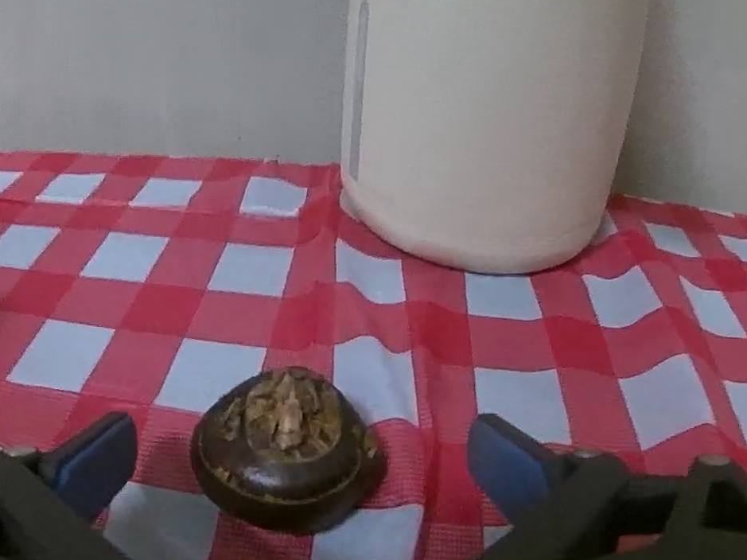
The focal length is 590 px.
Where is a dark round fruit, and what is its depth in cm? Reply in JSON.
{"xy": [289, 471], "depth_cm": 13.0}
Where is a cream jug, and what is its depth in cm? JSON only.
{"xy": [495, 44], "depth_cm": 18.1}
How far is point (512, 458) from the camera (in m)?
0.109
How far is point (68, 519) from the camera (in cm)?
7.0
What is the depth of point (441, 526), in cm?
14.1
